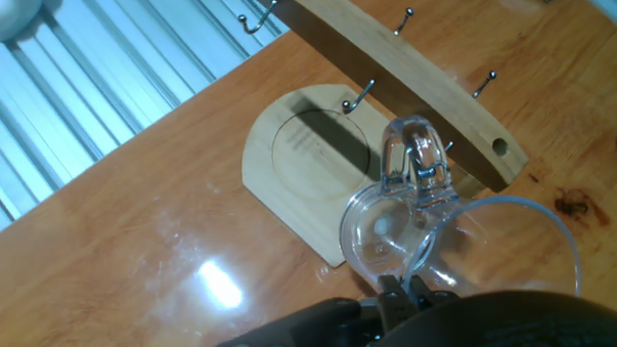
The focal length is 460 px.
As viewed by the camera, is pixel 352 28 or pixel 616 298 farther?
pixel 616 298

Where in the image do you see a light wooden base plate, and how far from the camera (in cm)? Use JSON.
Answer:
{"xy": [295, 162], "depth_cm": 45.6}

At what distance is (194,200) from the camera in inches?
17.60

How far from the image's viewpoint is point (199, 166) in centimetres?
45.7

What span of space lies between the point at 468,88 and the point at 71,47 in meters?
0.422

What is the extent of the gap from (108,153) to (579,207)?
18.53 inches

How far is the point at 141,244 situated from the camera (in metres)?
0.432

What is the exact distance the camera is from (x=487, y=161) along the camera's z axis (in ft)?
0.790

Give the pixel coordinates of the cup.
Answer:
[399, 229]

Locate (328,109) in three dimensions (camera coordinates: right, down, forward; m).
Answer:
(0.021, -0.066, 0.473)

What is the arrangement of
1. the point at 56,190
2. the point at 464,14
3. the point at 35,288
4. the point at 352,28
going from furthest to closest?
the point at 464,14
the point at 56,190
the point at 35,288
the point at 352,28

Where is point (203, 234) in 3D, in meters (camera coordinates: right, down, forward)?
(-0.099, 0.058, 0.437)

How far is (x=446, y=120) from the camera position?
23.9 cm

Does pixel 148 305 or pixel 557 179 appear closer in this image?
pixel 148 305

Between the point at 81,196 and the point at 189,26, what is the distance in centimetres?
21.1

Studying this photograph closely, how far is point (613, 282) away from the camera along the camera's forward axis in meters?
0.439

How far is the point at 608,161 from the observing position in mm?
479

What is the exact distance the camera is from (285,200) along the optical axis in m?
0.445

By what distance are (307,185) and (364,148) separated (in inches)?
2.74

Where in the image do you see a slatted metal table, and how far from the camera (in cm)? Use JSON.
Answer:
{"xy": [81, 116], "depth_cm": 47.0}
